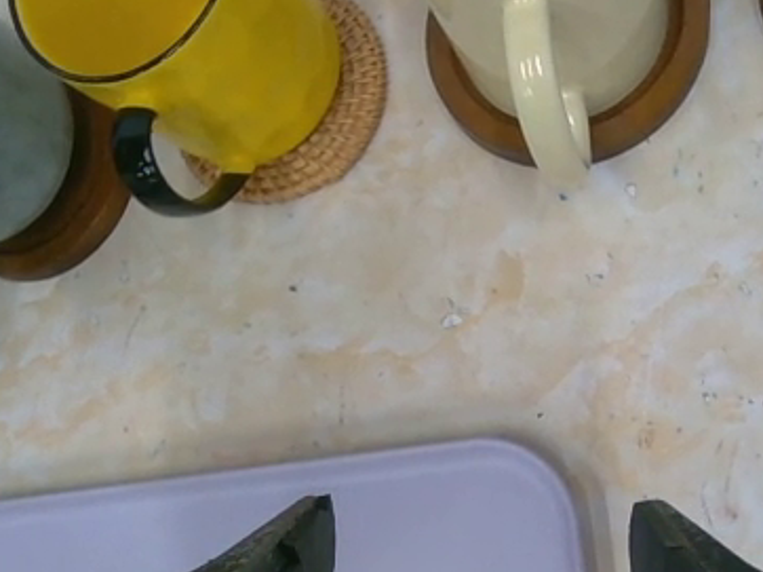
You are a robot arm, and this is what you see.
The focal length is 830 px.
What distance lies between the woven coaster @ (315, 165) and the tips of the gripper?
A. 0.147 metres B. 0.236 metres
B.
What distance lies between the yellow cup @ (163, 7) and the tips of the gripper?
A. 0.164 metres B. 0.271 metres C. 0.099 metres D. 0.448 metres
B.
